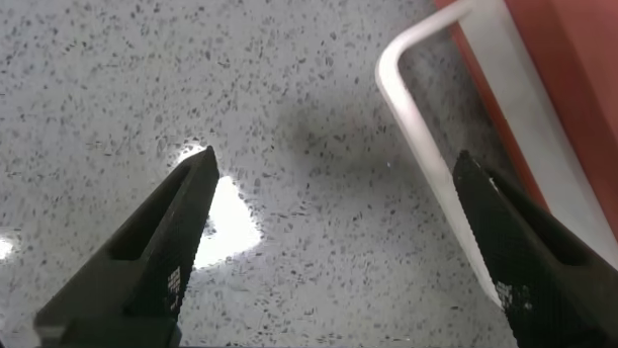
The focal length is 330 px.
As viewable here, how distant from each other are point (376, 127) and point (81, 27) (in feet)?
0.600

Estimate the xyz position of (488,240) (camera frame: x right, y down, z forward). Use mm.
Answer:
(55, 20, 100)

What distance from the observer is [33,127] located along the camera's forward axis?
0.657ft

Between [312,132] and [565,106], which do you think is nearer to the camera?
[565,106]

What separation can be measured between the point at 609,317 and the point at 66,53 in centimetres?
26.1

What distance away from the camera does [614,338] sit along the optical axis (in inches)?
2.35

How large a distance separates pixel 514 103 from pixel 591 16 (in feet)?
0.147

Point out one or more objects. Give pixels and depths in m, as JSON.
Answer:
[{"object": "white loop handle", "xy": [424, 148], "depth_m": 0.151}]

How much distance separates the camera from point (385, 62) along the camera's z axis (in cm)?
14.7

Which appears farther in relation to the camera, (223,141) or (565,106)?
(223,141)

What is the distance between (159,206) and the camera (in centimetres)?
9.3

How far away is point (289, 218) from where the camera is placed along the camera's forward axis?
0.203 metres

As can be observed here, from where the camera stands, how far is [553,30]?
114mm

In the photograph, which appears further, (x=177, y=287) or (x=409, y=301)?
(x=409, y=301)

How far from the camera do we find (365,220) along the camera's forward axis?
0.202m

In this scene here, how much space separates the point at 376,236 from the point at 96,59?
7.83 inches

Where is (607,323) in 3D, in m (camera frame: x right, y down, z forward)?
(0.057, 0.029, 0.062)

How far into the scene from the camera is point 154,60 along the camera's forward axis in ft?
0.631
